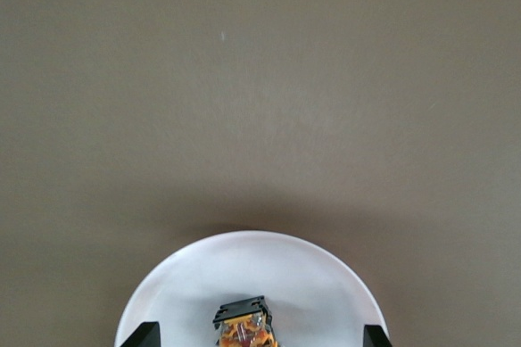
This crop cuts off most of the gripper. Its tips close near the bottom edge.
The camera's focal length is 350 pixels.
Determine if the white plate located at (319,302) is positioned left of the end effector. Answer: No.
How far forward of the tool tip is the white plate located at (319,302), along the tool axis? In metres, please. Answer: 0.075 metres.
